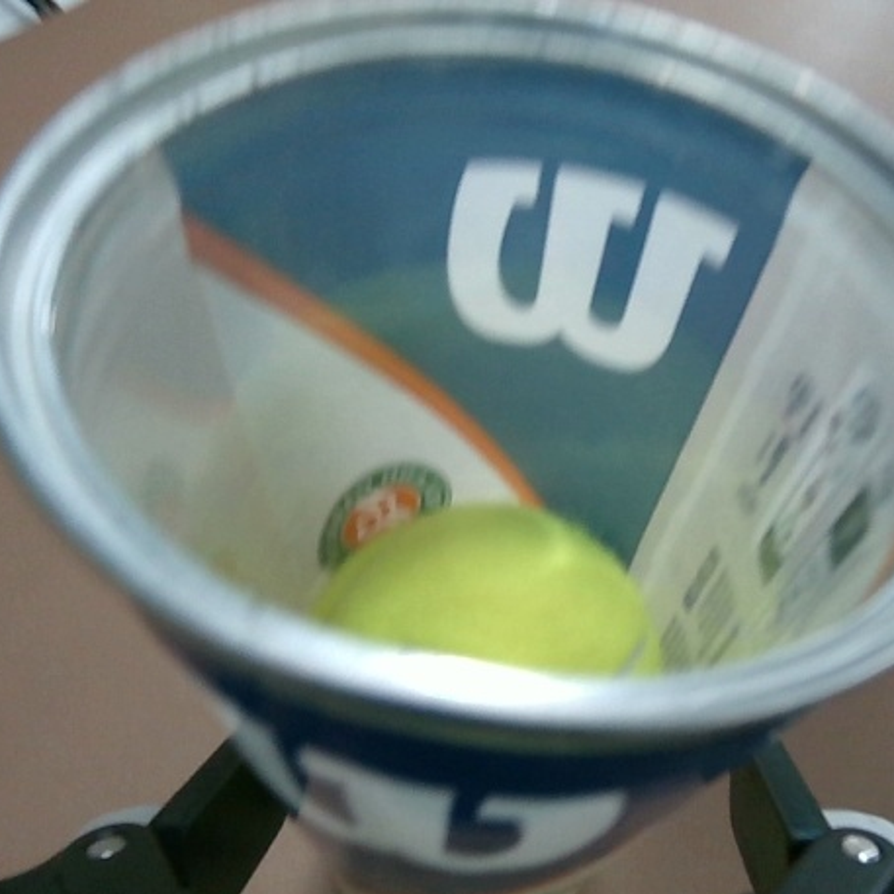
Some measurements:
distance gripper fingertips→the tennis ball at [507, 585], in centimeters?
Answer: 4.6
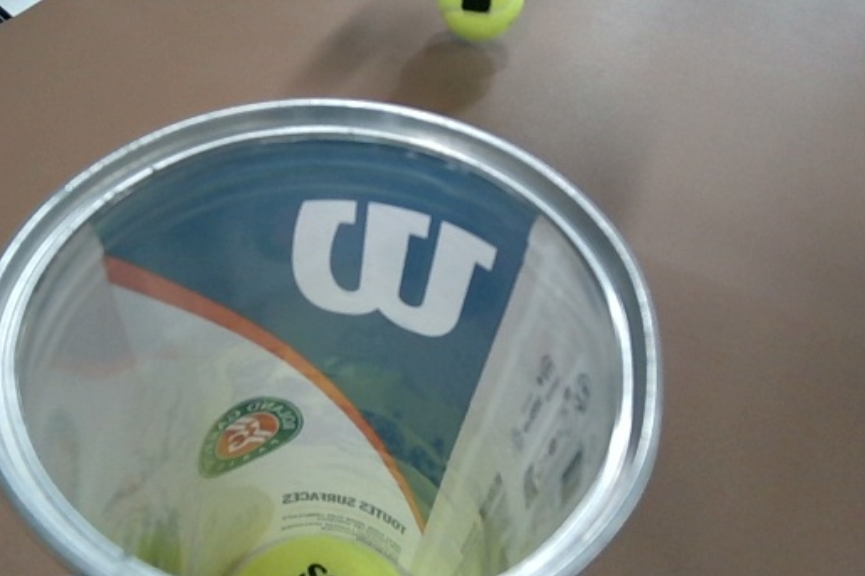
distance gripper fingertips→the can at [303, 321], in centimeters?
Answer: 6.1
